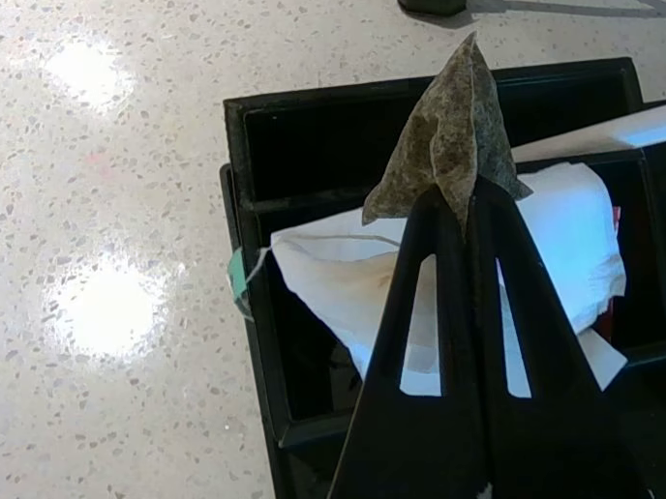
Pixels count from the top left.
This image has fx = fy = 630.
Is the surface at [156, 256] nearer the camera than the surface at [195, 2], or is it the reverse?
A. the surface at [195, 2]
B. the surface at [156, 256]
B
Is the surface at [17, 167] nearer the camera than the surface at [290, 470], or is it the reverse?
A. the surface at [17, 167]
B. the surface at [290, 470]
B
Is the surface at [518, 20] nearer the camera than the surface at [99, 326], or is it the reverse?
A. the surface at [99, 326]
B. the surface at [518, 20]
A
Estimate the camera's range to the surface at [27, 148].
A. 68.9 cm
B. 31.5 cm
B
Checking: how far is the surface at [156, 256] from the surface at [195, 2]?
A. 29.4 cm
B. 14.9 cm
B
